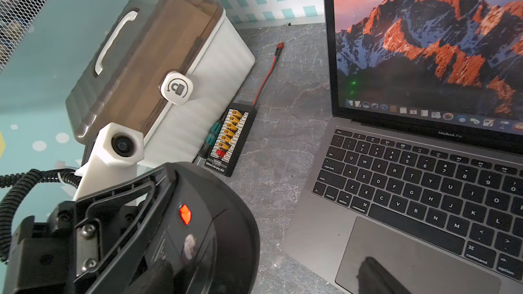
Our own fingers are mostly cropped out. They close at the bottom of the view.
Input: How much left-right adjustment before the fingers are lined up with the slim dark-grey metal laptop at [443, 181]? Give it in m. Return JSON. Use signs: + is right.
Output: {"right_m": 0.210}
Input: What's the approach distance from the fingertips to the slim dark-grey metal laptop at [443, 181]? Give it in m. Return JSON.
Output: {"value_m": 0.155}
